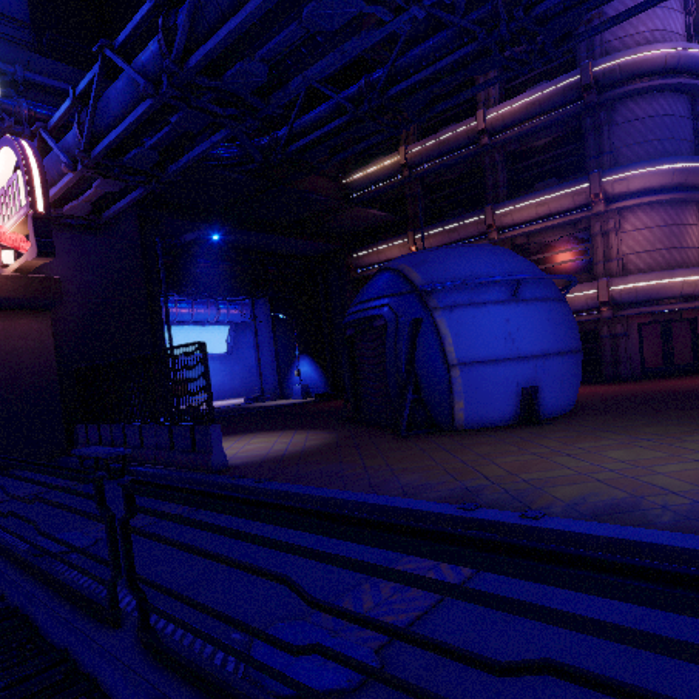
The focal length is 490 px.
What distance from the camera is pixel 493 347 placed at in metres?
12.4

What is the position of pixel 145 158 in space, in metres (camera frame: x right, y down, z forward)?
(-5.78, -5.37, 14.62)

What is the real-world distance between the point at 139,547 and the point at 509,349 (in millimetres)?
9500

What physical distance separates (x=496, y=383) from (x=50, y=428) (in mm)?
13682

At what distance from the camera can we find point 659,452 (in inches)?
314

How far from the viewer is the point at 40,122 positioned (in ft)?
53.1

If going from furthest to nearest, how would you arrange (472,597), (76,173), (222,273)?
1. (222,273)
2. (76,173)
3. (472,597)

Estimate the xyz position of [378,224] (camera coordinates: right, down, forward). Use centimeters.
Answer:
(176, -718, 2954)

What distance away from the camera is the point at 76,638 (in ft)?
12.9

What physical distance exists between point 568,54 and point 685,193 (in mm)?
8607

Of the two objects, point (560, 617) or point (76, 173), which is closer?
point (560, 617)

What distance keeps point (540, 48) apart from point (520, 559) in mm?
29115

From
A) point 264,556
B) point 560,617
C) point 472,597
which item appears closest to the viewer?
point 560,617

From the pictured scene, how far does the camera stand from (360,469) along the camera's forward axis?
29.8ft

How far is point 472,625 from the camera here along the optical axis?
11.8 ft

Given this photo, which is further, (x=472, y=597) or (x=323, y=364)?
(x=323, y=364)

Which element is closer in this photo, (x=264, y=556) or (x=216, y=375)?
(x=264, y=556)

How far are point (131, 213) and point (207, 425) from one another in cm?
1461

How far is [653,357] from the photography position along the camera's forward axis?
2232 cm

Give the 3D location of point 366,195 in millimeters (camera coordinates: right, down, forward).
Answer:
(1091, -9377, 31324)

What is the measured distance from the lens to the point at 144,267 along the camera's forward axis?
874 inches

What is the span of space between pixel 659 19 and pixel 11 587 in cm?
2925

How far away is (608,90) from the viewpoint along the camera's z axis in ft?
72.7
